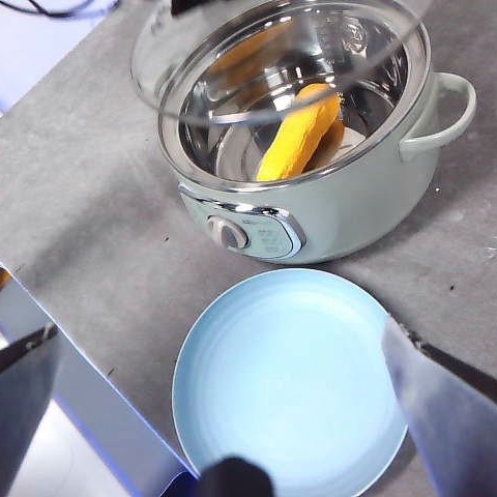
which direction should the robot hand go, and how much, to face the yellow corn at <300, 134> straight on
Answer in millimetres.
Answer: Right by 69 mm and up by 14 mm
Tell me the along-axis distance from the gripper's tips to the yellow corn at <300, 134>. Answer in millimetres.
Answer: Roughly 320 mm
